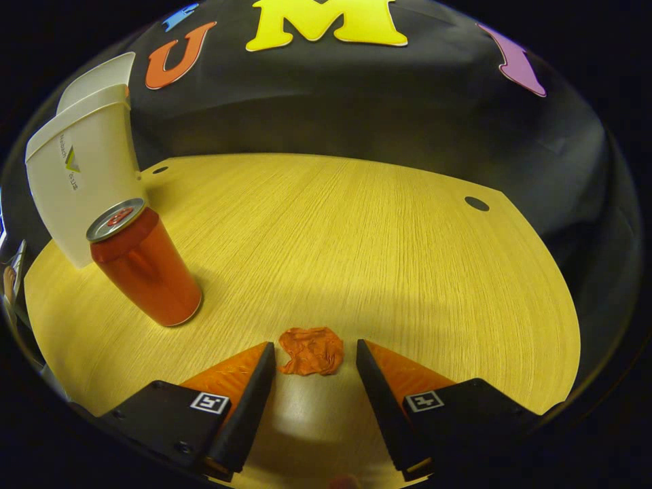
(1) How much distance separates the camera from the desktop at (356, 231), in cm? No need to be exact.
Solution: Approximately 27 cm.
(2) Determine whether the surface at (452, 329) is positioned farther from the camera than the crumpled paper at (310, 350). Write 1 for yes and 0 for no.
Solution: 1
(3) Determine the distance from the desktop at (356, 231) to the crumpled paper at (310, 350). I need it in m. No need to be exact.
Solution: Approximately 0.17 m.
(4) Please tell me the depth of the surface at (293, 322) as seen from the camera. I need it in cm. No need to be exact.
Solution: Approximately 17 cm.
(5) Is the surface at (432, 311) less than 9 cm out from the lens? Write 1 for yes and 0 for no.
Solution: 0
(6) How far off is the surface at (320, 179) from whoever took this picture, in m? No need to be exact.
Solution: Approximately 0.38 m.
